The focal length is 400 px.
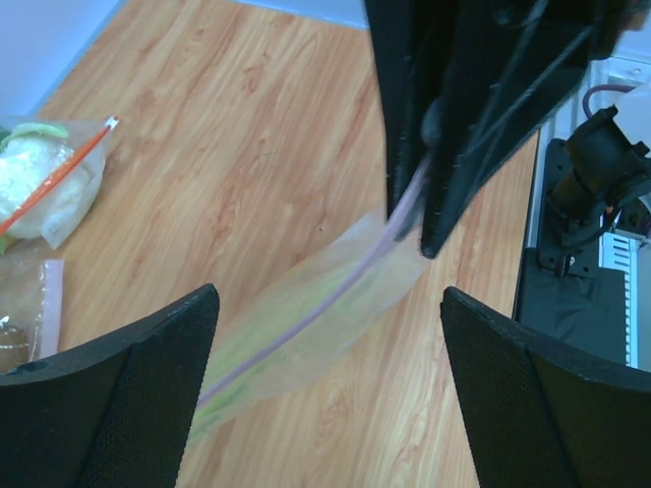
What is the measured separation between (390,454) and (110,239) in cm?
41.2

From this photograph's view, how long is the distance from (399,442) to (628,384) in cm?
38.1

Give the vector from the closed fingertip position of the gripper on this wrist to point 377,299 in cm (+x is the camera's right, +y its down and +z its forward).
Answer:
(5.4, 4.0, 31.3)

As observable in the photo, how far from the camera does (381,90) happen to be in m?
0.110

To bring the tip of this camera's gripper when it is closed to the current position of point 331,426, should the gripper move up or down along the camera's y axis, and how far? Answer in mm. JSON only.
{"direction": "down", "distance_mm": 165}

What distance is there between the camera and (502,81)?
0.298ft

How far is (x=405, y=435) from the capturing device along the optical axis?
1.326 ft

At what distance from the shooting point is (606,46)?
0.373 ft

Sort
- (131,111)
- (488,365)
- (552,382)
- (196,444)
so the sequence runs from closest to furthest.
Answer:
(552,382)
(488,365)
(196,444)
(131,111)

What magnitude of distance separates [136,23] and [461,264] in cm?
64.5

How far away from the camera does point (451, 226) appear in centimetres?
12.6

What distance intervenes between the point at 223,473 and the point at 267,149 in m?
0.392

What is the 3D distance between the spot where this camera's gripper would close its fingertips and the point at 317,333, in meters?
0.307

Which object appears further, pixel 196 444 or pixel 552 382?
pixel 196 444

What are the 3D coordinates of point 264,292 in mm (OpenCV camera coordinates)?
(-79, 53, 466)

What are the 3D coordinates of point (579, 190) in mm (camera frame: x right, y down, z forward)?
(282, -65, 450)

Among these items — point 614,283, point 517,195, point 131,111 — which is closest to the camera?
point 614,283

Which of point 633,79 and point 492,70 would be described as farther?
point 633,79

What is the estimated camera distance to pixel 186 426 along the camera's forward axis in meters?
0.118

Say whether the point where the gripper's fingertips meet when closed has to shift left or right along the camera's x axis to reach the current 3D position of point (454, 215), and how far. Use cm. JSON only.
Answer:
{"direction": "right", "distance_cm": 3.9}

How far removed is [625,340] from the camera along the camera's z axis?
438mm

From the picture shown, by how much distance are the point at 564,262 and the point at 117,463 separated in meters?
0.504

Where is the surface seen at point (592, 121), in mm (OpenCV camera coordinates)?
(260, -125, 392)

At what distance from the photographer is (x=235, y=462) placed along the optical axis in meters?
0.394

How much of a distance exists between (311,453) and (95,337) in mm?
273

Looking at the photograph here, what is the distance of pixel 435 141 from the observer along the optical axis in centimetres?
11.1

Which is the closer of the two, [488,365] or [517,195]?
[488,365]
